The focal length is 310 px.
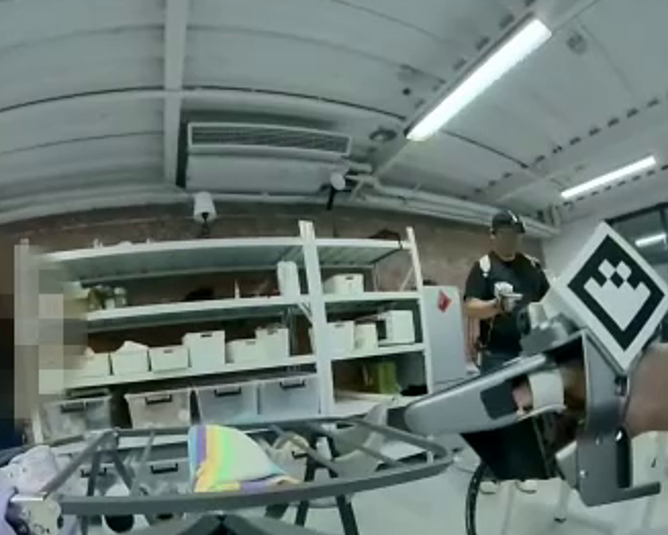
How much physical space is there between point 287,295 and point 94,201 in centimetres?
183.5

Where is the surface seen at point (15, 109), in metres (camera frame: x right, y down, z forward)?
(-1.870, -1.261, 1.322)

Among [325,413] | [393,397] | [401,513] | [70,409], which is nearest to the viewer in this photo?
[70,409]

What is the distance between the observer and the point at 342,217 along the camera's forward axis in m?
3.385

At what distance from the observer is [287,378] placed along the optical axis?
6.148 ft

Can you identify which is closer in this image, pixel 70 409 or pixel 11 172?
pixel 70 409

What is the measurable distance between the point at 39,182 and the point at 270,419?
2.922 metres

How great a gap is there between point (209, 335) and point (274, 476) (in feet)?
5.144

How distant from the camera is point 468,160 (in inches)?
143.14

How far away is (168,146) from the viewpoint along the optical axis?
84.60 inches

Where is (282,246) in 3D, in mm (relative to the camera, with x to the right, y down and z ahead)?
(-357, -161, 2272)

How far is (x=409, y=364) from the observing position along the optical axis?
2.710 meters

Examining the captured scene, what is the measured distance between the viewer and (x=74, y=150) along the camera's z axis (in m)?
1.942

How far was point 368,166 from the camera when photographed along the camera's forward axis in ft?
10.546

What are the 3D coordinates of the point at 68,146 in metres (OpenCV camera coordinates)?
(-1.924, -1.137, 1.875)

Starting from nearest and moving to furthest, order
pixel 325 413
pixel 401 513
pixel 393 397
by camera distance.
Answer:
1. pixel 401 513
2. pixel 325 413
3. pixel 393 397

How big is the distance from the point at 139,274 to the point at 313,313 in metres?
1.448

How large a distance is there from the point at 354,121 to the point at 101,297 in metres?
2.443

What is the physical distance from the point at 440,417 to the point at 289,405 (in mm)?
1890

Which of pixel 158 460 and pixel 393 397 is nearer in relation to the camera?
pixel 158 460

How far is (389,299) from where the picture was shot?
2617 mm

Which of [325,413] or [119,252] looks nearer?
[119,252]

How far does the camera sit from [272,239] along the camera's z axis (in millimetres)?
2209
